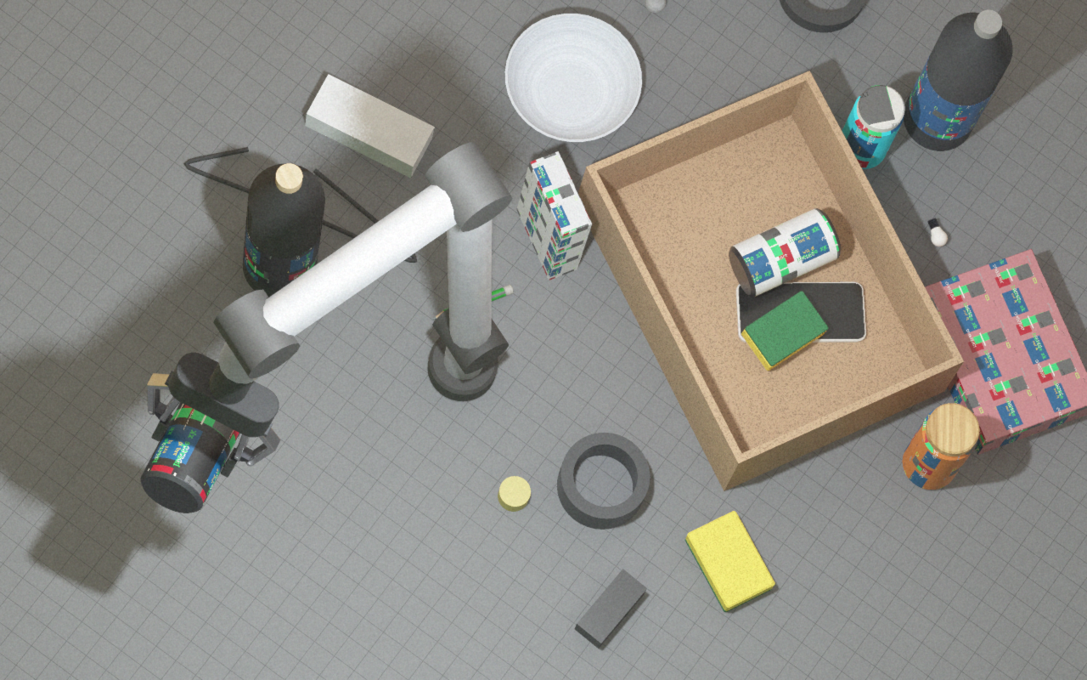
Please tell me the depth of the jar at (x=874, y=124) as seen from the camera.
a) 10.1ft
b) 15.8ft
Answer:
b)
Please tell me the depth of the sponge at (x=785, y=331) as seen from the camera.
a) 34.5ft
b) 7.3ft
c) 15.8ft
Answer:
c)
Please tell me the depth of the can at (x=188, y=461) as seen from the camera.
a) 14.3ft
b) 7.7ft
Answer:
a)
